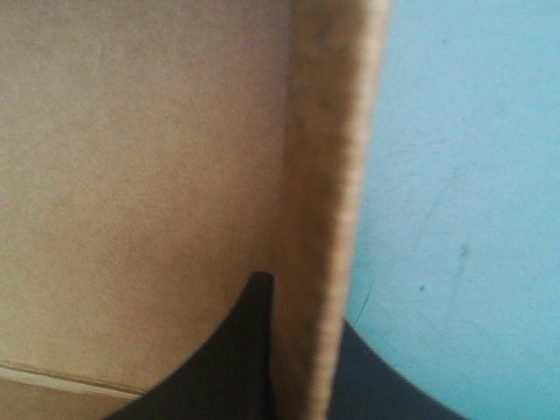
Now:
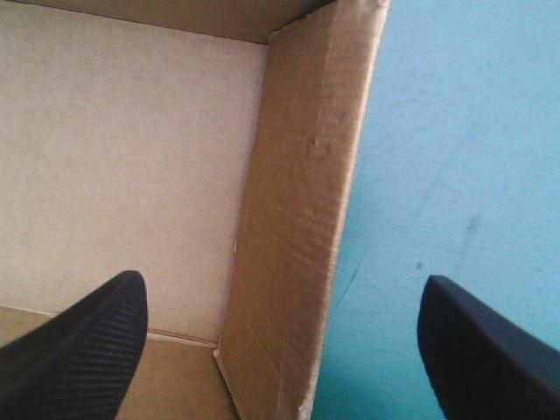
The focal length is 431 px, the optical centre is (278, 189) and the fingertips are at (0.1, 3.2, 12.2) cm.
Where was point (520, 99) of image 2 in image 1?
[492, 146]
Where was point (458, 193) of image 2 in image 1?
[449, 225]
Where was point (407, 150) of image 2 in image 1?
[402, 192]
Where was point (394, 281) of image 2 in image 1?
[401, 303]
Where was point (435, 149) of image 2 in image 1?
[425, 189]
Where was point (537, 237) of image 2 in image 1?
[521, 259]
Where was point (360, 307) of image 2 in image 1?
[374, 328]
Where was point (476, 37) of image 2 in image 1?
[450, 99]
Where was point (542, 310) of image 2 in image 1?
[536, 322]
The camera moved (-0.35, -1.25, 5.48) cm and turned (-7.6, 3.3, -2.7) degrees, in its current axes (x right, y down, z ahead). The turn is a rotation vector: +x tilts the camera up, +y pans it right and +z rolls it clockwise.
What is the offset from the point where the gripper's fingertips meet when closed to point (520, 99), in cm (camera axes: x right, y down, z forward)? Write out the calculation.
In image 1: (492, 146)
Lens distortion: small
Without the rotation = (492, 146) rotated by (7.6, -3.3, 2.7) degrees = (469, 99)
Parallax in x = 469 - 520 = -51 px
Pixels from centre = 469 - 278 = 191 px
Depth = (focal length * move right - pixels from centre * move ahead) / parallax = (431 * (-0.35) - 191 * 5.48) / (-51) = (-150.85 - 1046.68) / (-51) = -1197.53 / (-51) = 23.5 cm
Right of the camera: about 13.0 cm
Down from the camera: about -4.9 cm
From the fingertips = (right, down, depth) - fingertips = (13.0, -4.9, 23.5) - (0.1, 3.2, 12.2) = (12.9, -8.1, 11.3) cm
Would closing now pinch that exact spot? no
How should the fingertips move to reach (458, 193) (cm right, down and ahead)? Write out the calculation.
In image 1: (449, 225)
Lens distortion: small
Without the rotation = (449, 225) rotated by (7.6, -3.3, 2.7) degrees = (420, 175)
Parallax in x = 420 - 458 = -38 px
Pixels from centre = 420 - 278 = 142 px
Depth = (focal length * move right - pixels from centre * move ahead) / parallax = (431 * (-0.35) - 142 * 5.48) / (-38) = (-150.85 - 778.16) / (-38) = -929.01 / (-38) = 24.4 cm
Right of the camera = (x - centre x) * depth / focal length = (458 - 278) * 24.4 / 431 = 10.2 cm
Down from the camera = (y - centre y) * depth / focal length = (193 - 189) * 24.4 / 431 = 0.2 cm
From the fingertips = (right, down, depth) - fingertips = (10.2, 0.2, 24.4) - (0.1, 3.2, 12.2) = (10.1, -3.0, 12.2) cm
Would closing now pinch that exact spot? no
